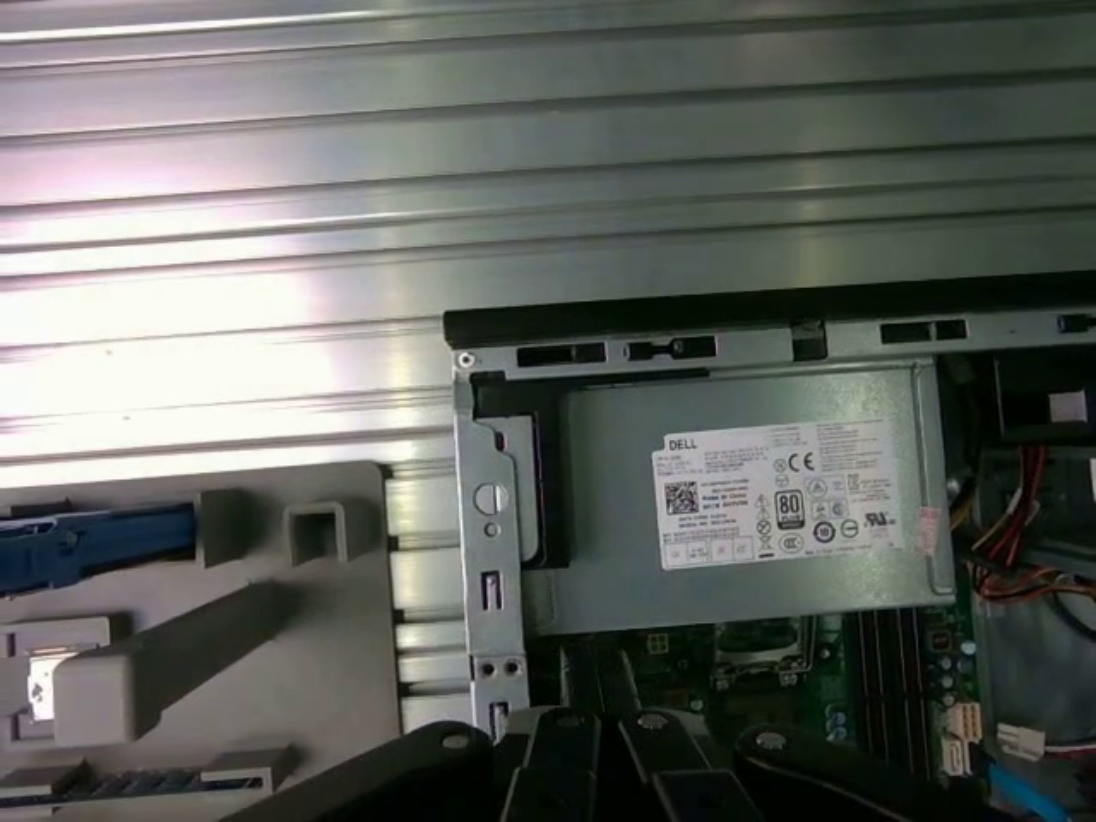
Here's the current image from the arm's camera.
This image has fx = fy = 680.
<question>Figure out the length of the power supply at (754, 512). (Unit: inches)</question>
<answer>4.8</answer>
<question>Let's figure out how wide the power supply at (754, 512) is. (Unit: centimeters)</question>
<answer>7.8</answer>
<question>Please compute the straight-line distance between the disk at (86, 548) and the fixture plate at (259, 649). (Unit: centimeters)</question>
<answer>13.6</answer>
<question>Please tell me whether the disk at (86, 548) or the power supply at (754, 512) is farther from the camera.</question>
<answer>disk</answer>
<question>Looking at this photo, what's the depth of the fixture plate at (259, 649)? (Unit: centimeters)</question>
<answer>36.3</answer>
